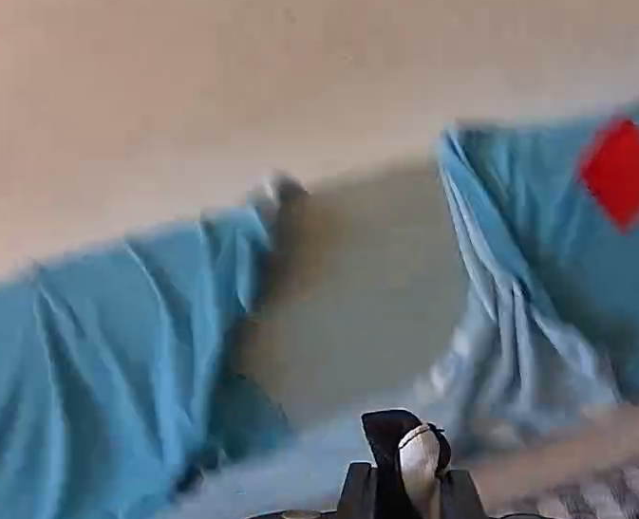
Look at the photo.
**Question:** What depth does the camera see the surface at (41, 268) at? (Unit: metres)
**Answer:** about 0.395 m

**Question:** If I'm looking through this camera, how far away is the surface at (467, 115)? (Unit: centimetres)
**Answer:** about 43.0 cm

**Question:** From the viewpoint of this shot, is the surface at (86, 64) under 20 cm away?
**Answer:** no

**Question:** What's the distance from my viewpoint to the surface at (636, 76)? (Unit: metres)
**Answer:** about 0.426 m

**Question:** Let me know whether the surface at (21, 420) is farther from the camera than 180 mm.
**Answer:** yes

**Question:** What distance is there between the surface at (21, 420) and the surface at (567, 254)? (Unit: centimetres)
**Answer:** about 31.7 cm

